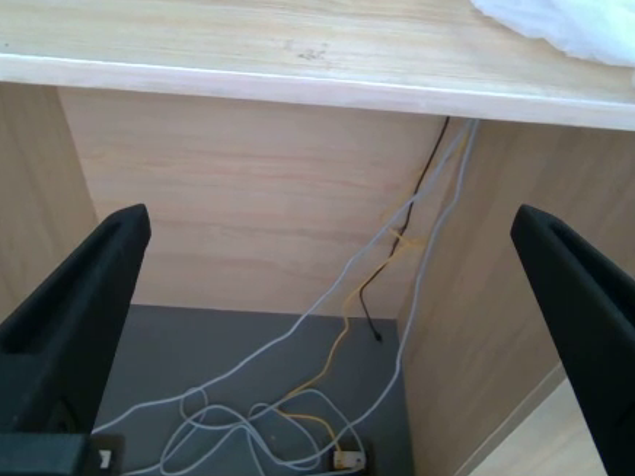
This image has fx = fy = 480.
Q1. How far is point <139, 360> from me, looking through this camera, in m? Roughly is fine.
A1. The camera is 1.19 metres from point <139, 360>.

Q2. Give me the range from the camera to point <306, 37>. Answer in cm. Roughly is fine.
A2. Depth: 33 centimetres.

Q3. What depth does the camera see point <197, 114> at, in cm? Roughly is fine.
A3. It's about 88 centimetres away.

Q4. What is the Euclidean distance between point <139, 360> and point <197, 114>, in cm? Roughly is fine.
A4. I'd say 65 centimetres.

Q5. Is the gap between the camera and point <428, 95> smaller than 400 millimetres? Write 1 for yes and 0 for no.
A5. 1

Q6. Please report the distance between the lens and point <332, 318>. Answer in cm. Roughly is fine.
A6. That's 131 centimetres.

